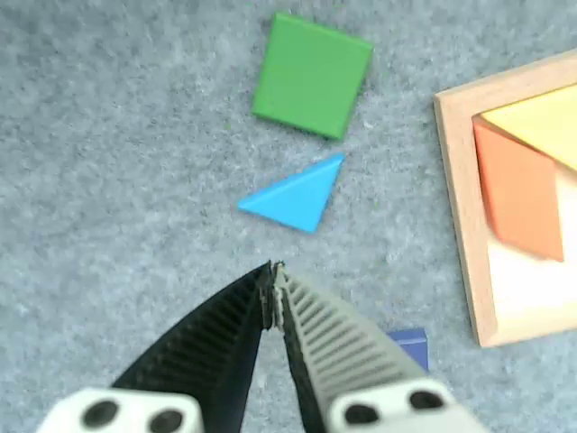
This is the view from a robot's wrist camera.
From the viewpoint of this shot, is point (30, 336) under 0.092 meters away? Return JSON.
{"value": false}
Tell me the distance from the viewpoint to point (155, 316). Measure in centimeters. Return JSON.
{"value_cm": 20.3}
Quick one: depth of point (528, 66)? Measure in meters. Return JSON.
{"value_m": 0.145}
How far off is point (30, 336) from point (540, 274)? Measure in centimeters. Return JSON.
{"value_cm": 25.2}
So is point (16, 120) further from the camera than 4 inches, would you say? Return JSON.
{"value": true}
